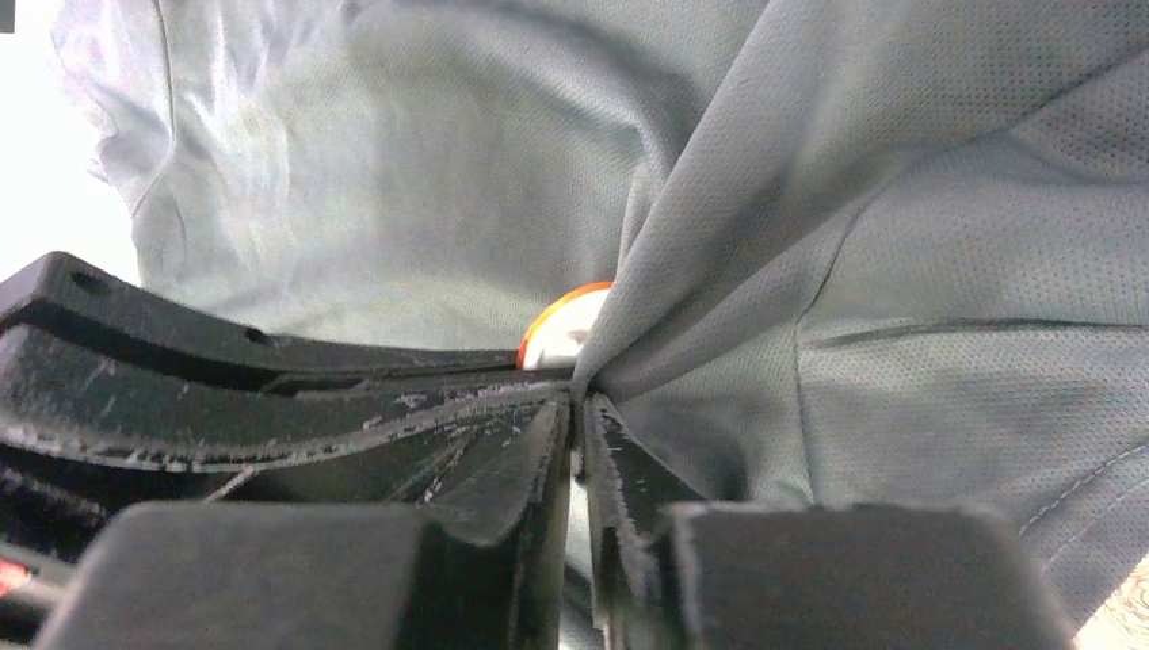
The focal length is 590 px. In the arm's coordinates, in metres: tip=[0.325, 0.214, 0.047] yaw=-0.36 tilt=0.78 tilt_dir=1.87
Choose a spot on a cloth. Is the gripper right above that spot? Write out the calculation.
Cloth: pixel (839, 175)
Where the gripper would land: (577, 403)
Error right in the picture: about 0.052 m
Error up in the picture: about 0.056 m
Picture right, in the arm's axes = (cos(yaw), sin(yaw)) = (cos(-0.36), sin(-0.36)) = (0.936, -0.352)
Picture up, in the arm's axes = (-sin(yaw), cos(yaw)) = (0.352, 0.936)
Move = error right * picture right + error up * picture up = 0.052 * (0.936, -0.352) + 0.056 * (0.352, 0.936) = (0.068, 0.034) m
New position = tip + move = (0.325, 0.214) + (0.068, 0.034) = (0.393, 0.248) m
Distance to move = sqrt(0.068^2 + 0.034^2) = 0.076 m
Lined up (within 0.02 m)? 0.076 >= 0.02, so no
